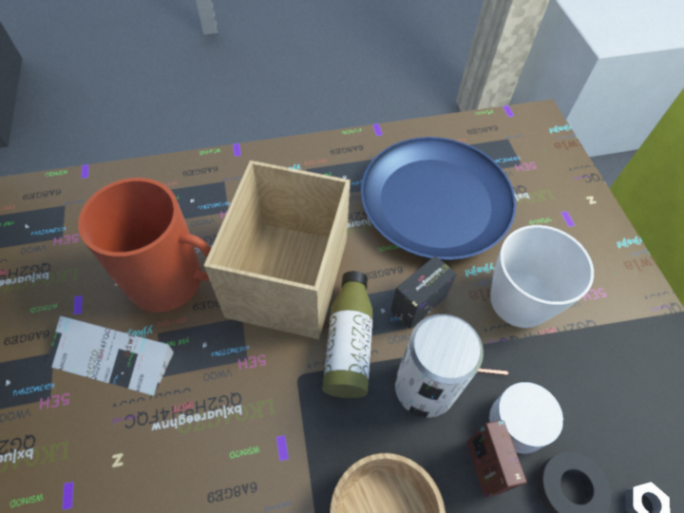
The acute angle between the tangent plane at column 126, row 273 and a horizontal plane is 89 degrees.
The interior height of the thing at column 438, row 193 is 0.7 inches.
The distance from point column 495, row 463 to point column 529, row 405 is 3.3 inches.
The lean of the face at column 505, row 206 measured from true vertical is 55 degrees.
